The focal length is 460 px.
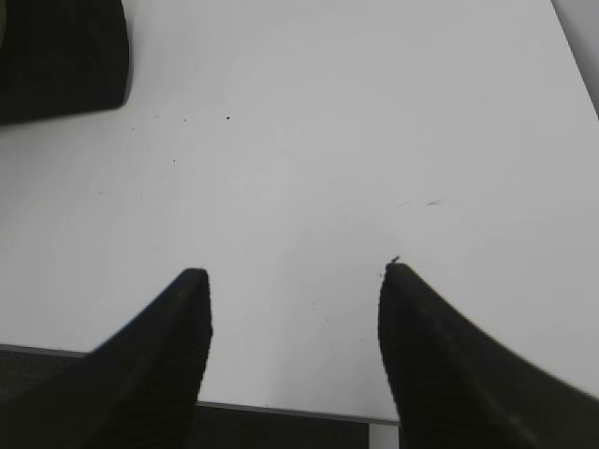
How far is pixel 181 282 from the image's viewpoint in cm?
10.6

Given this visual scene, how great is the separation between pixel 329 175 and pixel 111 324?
21.9 cm

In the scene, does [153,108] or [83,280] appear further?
[153,108]

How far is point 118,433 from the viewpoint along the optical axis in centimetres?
6.0

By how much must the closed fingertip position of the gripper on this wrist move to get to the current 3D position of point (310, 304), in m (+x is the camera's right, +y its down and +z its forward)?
(0.008, 0.049, 0.231)

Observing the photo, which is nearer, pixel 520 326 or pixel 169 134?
pixel 520 326

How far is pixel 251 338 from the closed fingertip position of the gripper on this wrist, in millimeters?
231

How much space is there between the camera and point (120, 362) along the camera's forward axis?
76 millimetres

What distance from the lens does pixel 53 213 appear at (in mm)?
400

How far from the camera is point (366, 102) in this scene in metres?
0.476

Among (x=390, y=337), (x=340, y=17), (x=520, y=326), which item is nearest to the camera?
(x=390, y=337)

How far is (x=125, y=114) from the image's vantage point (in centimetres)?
46.5

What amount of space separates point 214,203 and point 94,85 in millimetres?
176

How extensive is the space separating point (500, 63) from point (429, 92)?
0.097 m

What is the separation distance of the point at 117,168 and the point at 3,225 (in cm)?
10.3

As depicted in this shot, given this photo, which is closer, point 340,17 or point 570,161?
point 570,161

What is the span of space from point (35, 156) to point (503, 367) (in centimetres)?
46.3

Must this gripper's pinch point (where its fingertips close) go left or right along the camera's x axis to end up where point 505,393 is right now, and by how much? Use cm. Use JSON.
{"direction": "right", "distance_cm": 3.1}

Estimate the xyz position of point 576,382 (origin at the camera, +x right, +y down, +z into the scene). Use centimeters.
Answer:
(19.1, 12.2, 32.2)

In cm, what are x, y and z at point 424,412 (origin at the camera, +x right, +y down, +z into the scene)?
(2.4, 4.0, 8.9)

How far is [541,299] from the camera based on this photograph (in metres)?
0.356

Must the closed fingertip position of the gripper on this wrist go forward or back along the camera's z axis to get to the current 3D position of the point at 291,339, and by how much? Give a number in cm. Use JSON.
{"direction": "forward", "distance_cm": 21.7}

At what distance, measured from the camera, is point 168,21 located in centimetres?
55.0

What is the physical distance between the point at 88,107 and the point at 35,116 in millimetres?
53

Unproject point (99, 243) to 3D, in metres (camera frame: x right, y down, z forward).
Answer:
(-0.167, 0.030, 0.383)

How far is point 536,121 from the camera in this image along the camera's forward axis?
462mm

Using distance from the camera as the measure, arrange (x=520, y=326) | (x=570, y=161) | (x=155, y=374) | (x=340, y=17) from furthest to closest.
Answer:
1. (x=340, y=17)
2. (x=570, y=161)
3. (x=520, y=326)
4. (x=155, y=374)
